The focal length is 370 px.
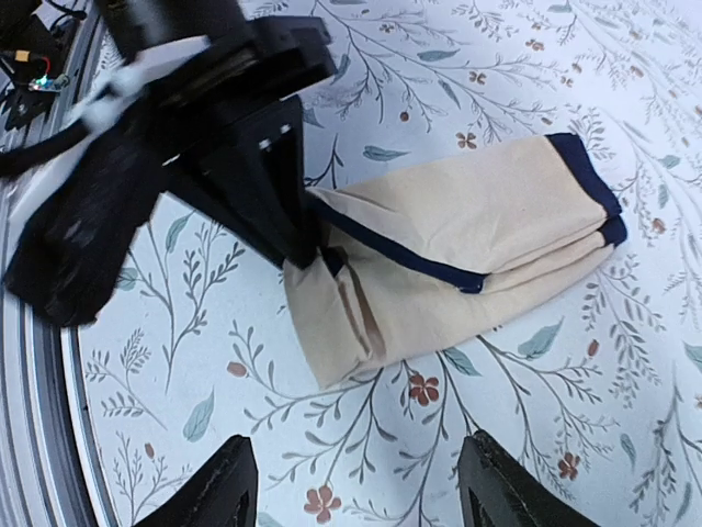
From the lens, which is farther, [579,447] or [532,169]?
[532,169]

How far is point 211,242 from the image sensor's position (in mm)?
201

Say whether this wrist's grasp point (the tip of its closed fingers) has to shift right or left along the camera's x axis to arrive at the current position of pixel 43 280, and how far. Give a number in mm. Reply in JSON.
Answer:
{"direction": "left", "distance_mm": 64}

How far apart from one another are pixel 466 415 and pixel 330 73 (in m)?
0.165

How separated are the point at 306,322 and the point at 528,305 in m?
0.109

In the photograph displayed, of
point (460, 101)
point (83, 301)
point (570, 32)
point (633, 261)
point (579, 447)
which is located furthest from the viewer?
point (570, 32)

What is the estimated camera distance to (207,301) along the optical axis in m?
0.188

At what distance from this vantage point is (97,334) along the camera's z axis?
0.185 m

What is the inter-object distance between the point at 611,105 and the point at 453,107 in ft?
0.438

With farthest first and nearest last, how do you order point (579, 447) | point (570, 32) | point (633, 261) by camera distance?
1. point (570, 32)
2. point (633, 261)
3. point (579, 447)

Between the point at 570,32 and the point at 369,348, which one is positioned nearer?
the point at 369,348

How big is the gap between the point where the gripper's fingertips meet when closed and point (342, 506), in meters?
0.083

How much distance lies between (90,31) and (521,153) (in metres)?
0.492

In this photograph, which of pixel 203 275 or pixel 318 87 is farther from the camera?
pixel 318 87

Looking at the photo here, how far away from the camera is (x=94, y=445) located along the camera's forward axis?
0.164 metres

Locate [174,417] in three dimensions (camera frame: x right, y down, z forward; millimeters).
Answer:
(-92, 81, 167)

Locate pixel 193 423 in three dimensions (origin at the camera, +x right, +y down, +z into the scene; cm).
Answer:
(-8.1, 8.2, 16.6)

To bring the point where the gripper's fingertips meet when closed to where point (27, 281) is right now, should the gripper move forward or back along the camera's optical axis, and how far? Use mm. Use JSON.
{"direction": "back", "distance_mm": 36}

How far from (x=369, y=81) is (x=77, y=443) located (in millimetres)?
306

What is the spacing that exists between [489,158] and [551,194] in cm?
3.9

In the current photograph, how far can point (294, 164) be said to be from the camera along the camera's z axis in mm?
167

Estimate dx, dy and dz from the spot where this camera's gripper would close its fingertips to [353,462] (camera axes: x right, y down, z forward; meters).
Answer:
(-0.001, 0.041, 0.062)

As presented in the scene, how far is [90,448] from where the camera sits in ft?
0.539

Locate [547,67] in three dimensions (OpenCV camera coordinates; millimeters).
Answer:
(152, -150, 237)

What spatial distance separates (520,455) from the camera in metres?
0.150

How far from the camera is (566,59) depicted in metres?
0.240

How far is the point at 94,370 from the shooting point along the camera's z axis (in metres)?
0.177
